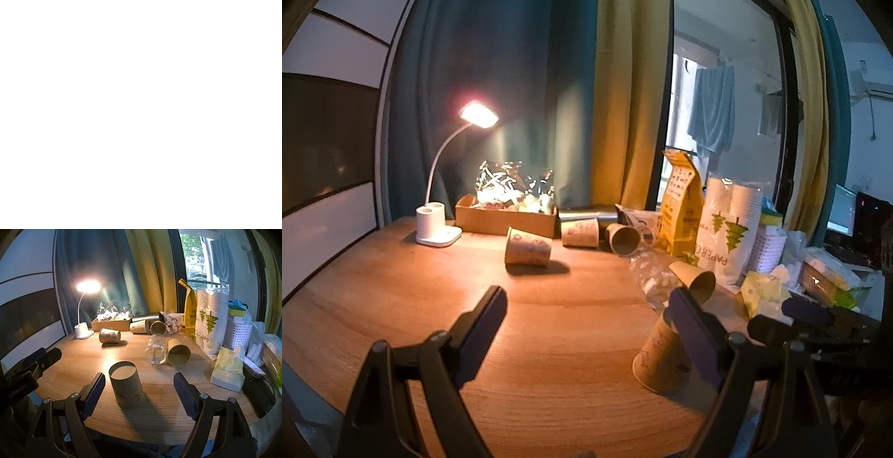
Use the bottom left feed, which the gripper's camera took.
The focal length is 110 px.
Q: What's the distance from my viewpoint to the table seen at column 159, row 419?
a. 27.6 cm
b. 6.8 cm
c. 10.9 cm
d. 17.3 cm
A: d. 17.3 cm
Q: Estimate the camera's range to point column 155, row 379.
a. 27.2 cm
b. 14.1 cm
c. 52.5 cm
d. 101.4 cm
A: a. 27.2 cm
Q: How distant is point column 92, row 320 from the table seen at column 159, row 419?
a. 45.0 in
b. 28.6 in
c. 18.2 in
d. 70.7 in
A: b. 28.6 in
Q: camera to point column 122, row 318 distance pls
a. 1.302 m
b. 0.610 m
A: b. 0.610 m
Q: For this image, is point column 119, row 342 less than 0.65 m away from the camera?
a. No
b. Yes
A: b. Yes
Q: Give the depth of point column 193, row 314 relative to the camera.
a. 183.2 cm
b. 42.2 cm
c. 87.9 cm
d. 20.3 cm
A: b. 42.2 cm
